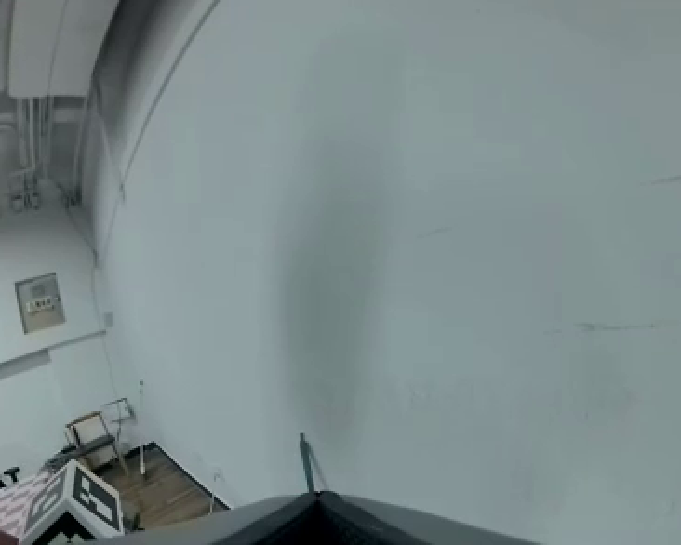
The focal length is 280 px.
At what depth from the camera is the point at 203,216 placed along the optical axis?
844 millimetres

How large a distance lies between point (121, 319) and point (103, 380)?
1016mm

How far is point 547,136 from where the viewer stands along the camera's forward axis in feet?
1.04

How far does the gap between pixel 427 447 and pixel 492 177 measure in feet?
1.51

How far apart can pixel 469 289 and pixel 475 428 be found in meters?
0.23

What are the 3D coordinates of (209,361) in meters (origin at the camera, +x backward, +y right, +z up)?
(-0.948, -0.493, -0.316)

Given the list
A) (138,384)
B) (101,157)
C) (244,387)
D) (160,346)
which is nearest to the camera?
(244,387)

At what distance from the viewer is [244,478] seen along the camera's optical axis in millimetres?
943

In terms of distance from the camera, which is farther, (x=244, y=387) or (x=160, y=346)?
(x=160, y=346)

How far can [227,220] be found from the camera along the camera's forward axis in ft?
2.50

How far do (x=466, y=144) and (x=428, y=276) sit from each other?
0.20m

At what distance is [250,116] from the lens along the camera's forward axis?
0.66m

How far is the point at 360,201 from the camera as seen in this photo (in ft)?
1.66

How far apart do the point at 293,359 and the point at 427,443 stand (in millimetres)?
365

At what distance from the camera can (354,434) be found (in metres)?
0.55

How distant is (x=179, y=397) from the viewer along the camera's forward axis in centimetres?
126.7

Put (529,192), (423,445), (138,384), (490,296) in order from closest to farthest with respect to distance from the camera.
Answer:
(529,192) < (490,296) < (423,445) < (138,384)

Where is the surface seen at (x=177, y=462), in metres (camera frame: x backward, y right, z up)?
(-1.702, -1.332, -1.460)

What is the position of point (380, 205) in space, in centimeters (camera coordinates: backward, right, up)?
(-48.1, 6.6, 11.2)

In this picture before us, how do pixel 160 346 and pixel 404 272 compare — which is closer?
pixel 404 272

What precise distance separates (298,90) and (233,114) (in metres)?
0.24

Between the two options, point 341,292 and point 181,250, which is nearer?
point 341,292

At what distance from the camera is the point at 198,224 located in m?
0.87
